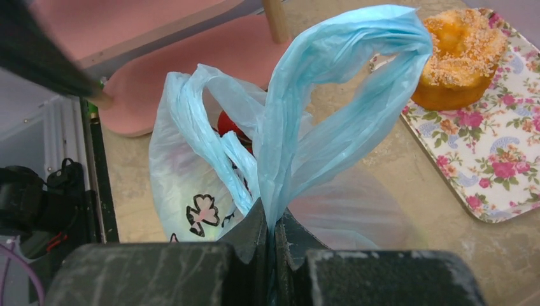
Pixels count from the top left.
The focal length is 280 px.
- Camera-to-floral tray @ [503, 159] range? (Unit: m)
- 0.364 metres
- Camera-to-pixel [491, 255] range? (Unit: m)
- 0.331 metres
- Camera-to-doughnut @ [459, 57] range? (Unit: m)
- 0.355 metres
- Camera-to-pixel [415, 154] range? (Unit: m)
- 0.395 metres
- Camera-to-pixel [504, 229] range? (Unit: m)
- 0.338 metres
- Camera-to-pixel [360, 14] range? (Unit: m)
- 0.097 metres
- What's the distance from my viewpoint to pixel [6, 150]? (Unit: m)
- 0.590 metres
